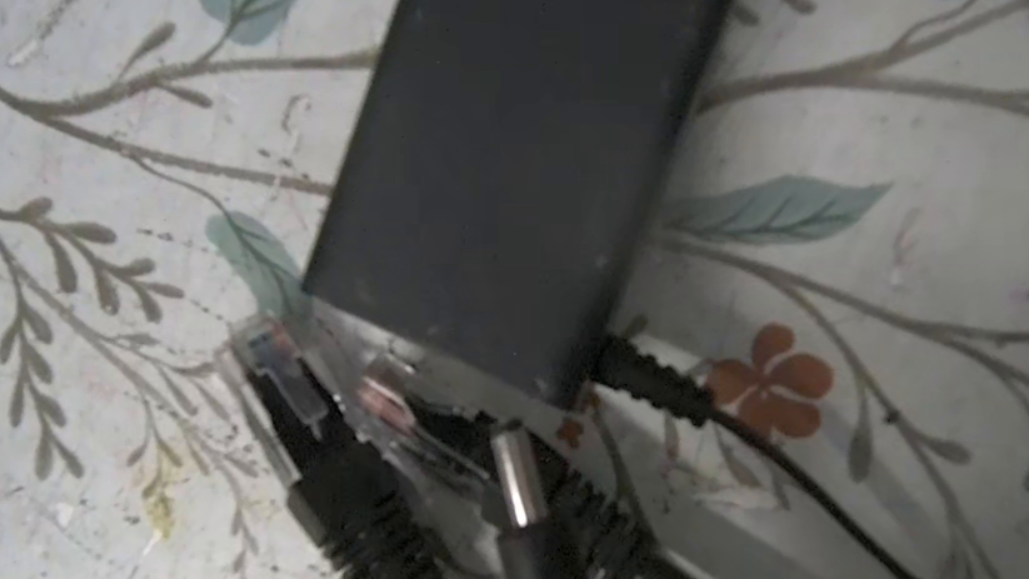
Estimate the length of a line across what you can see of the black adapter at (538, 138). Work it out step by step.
True span ≈ 3.4 cm
Opposite edges: (373, 77), (662, 184)
Span in pixels = √((662 − 373)² + (184 − 77)²) = 308 px
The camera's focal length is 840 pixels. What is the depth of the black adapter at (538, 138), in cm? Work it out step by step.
Distance = focal length × true span / span in pixels = 840 × 3.4 / 308 = 9.3 cm
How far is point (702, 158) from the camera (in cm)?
11.4
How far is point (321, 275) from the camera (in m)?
0.097
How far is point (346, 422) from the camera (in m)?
0.115
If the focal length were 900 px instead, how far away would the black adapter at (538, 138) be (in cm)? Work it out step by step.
Distance = focal length × true span / span in pixels = 900 × 3.4 / 308 = 9.9 cm
